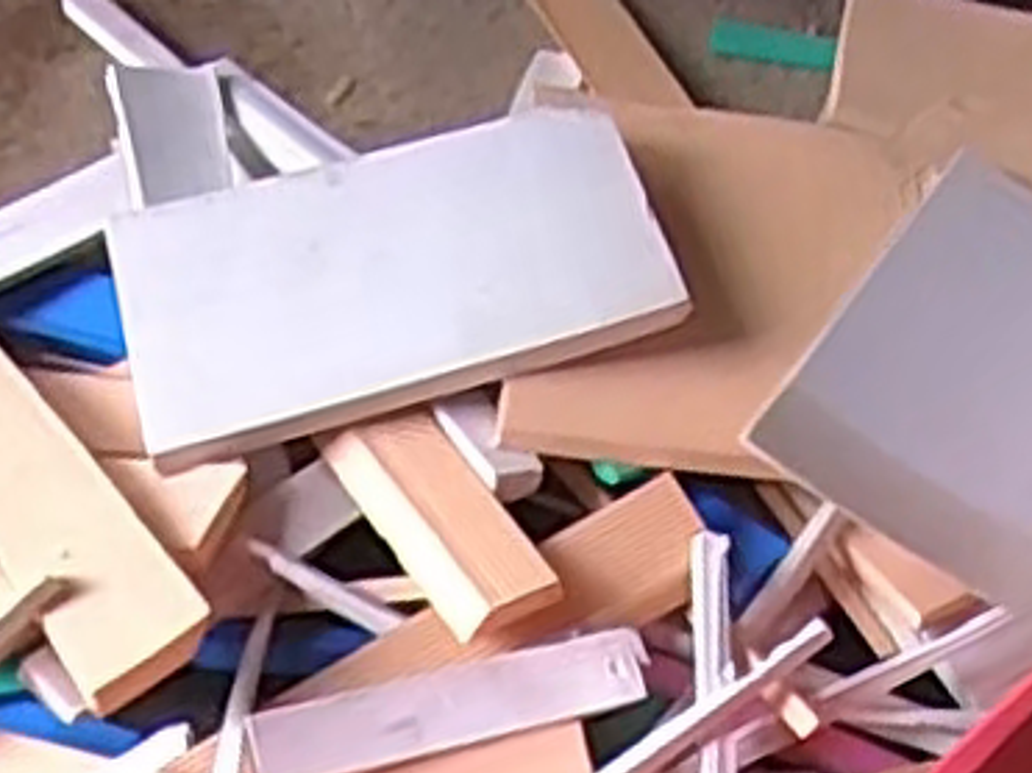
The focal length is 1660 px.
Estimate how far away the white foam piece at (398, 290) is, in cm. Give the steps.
Edge pixels: (127, 356), (658, 219)
Physical span ≈ 23.5 cm
Apparent span = √((658 - 127)² + (356 - 219)²) = 548 px
Distance = focal length × physical span / apparent span = 1660 × 23.5 / 548 = 71.2 cm
